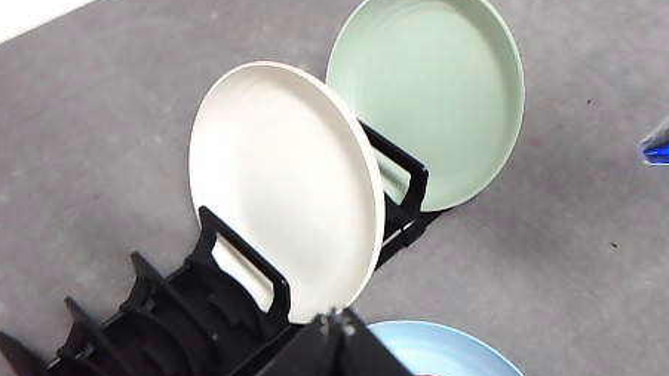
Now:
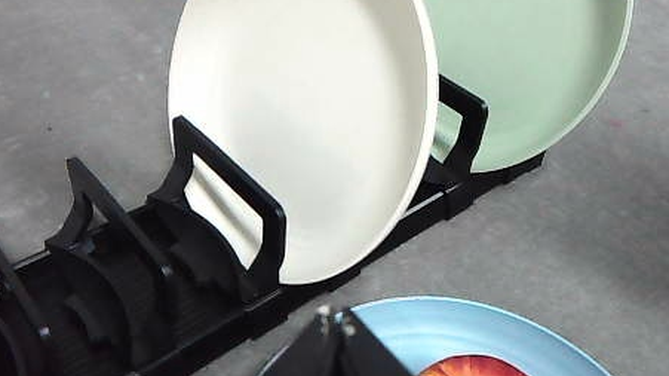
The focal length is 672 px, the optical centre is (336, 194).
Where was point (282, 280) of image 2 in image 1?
[291, 320]
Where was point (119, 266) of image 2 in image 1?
[174, 317]
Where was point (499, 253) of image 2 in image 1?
[444, 271]
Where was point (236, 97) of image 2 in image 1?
[241, 181]
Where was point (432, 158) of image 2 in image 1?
[390, 201]
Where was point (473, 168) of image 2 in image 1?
[423, 208]
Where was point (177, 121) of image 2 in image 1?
[202, 209]
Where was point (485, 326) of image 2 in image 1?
[433, 337]
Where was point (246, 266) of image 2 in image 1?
[265, 311]
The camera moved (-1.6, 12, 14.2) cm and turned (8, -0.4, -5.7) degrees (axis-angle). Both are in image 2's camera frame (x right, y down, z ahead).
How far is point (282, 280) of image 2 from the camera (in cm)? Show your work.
Match in image 1: (291, 320)
Lens distortion: small
With the camera's turn undone = (291, 320) rotated by (-8, 0.4, 5.7) degrees = (277, 415)
Disparity in y = 415 - 280 = 135 px
Pixels from centre = 415 - 194 = 221 px
Depth = (focal length × move down - pixels from centre × move ahead) / disparity = (672 × 12 - 221 × 14.2) / 135 = (8064 - 3138.2) / 135 = 4925.8 / 135 = 36.5 cm
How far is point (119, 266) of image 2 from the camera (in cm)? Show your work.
Match in image 1: (174, 317)
Lens distortion: small
With the camera's turn undone = (174, 317) rotated by (-8, 0.4, 5.7) degrees = (157, 399)
Disparity in y = 399 - 266 = 133 px
Pixels from centre = 399 - 194 = 205 px
Depth = (focal length × move down - pixels from centre × move ahead) / disparity = (672 × 12 - 205 × 14.2) / 133 = (8064 - 2911) / 133 = 5153 / 133 = 38.7 cm
